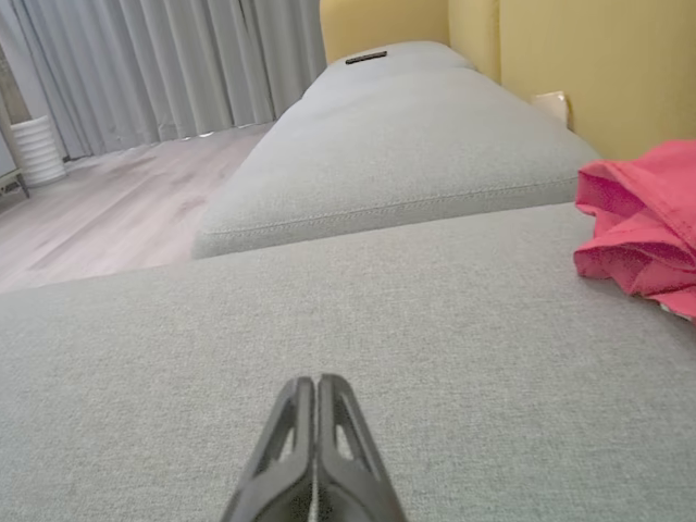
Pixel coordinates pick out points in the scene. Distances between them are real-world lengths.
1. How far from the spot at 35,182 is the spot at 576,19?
Roughly 3.24 m.
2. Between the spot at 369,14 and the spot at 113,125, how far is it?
Roughly 2.15 m.
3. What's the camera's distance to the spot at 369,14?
Roughly 2.78 m.
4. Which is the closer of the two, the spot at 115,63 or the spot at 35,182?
The spot at 35,182.
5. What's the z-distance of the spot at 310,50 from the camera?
Roughly 3.72 m.
